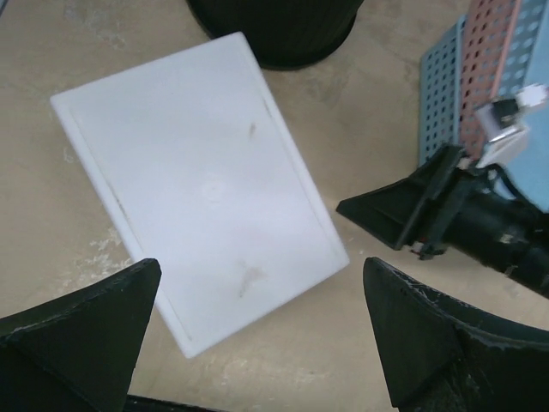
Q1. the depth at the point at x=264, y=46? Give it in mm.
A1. I'd say 391 mm.

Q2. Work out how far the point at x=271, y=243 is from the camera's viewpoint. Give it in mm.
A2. Somewhere near 330 mm.

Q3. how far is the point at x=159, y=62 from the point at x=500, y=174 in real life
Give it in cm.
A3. My estimate is 31.8 cm.

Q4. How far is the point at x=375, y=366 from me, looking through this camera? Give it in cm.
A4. Roughly 44.5 cm from the viewpoint.

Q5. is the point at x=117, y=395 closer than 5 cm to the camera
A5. no

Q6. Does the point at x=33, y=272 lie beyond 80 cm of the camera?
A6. no

